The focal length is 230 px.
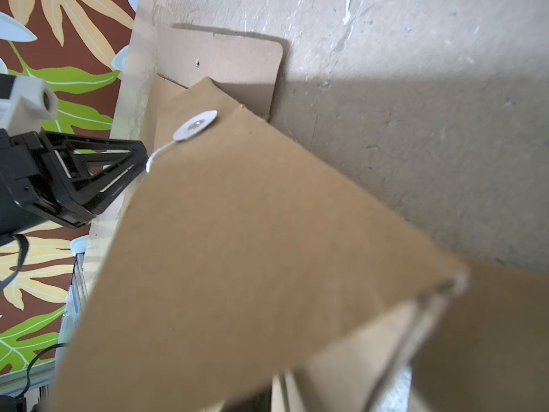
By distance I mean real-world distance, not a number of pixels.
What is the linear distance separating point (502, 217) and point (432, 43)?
0.075m

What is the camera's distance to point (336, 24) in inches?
5.18

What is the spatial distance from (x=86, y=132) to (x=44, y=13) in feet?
0.555

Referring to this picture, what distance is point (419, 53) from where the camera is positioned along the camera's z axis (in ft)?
0.330

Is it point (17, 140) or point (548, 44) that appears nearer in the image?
point (548, 44)

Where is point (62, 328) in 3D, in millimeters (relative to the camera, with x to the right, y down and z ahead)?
(-504, 274, 593)

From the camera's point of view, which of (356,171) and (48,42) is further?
(48,42)

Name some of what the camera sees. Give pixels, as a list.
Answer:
- blurred bag (248, 250)

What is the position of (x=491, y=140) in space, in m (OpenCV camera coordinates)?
(0.082, -0.023, 0.082)

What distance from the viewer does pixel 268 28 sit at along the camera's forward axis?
0.170 metres

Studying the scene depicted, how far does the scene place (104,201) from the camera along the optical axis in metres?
0.259

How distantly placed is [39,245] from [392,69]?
67.6 cm

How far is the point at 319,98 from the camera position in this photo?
135 millimetres

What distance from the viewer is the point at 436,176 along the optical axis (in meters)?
0.093

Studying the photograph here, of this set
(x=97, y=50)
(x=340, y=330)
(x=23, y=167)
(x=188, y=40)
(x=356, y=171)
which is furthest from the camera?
(x=97, y=50)

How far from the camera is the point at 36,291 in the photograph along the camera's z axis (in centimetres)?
53.5

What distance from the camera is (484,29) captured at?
0.085m

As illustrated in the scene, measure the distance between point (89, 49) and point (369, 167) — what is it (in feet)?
1.761
